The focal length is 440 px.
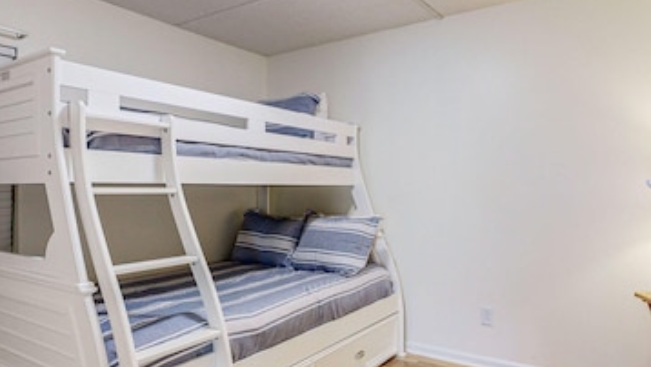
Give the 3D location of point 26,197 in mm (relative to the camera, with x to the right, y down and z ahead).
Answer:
(-1487, 71, 2511)

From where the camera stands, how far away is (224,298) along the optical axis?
85.9 inches

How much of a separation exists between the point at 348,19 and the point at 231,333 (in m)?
2.04

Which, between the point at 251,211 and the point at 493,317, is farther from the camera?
the point at 251,211

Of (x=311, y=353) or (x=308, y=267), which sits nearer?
(x=311, y=353)

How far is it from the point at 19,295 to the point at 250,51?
93.9 inches

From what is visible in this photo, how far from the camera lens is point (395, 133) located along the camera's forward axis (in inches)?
118

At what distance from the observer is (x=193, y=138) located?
2083 mm

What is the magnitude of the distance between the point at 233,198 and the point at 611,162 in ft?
8.46

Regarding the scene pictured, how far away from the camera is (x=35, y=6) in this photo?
2542mm

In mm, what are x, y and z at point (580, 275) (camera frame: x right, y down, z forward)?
(1419, 507, 2250)

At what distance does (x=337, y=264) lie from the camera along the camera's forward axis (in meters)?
2.70

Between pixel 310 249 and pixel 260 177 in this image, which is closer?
pixel 260 177

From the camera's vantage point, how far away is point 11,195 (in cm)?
248

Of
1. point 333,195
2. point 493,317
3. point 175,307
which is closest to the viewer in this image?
point 175,307

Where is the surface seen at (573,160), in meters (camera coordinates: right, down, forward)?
(1.40, -0.13, 2.29)

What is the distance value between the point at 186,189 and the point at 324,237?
1028 millimetres

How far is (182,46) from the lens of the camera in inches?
126

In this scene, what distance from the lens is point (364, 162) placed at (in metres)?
3.16

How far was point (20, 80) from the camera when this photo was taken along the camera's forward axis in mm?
1763

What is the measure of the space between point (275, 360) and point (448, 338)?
1.27 metres

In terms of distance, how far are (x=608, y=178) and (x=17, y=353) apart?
9.04 feet

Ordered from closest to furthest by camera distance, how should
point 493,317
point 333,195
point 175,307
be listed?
point 175,307 → point 493,317 → point 333,195
